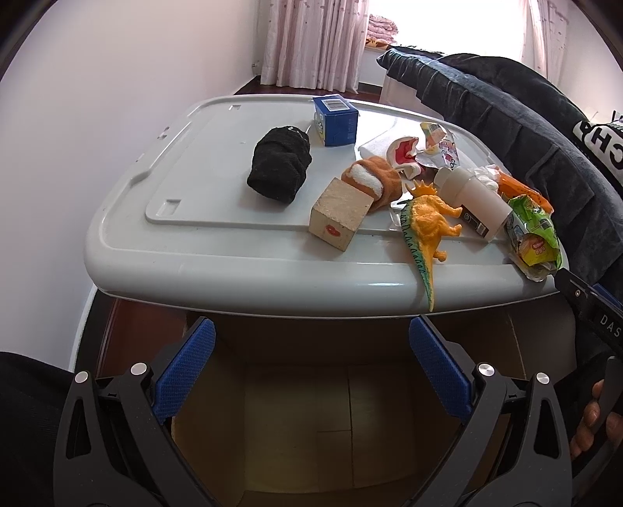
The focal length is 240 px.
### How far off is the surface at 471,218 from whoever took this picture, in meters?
0.204

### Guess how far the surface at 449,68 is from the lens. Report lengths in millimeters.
550

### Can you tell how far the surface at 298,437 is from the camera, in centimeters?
34.8

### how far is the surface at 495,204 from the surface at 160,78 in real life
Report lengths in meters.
0.919

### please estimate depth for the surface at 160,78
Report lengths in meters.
0.503

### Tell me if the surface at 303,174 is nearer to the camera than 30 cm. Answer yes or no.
Yes.

